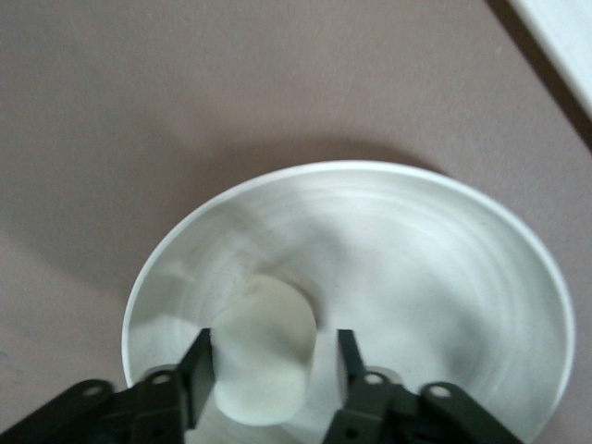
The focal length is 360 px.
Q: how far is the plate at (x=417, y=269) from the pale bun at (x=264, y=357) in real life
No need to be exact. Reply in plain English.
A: They're about 8 centimetres apart.
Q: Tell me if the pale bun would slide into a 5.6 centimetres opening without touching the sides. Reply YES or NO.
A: YES
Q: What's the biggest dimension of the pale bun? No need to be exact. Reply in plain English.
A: 6 centimetres, roughly.
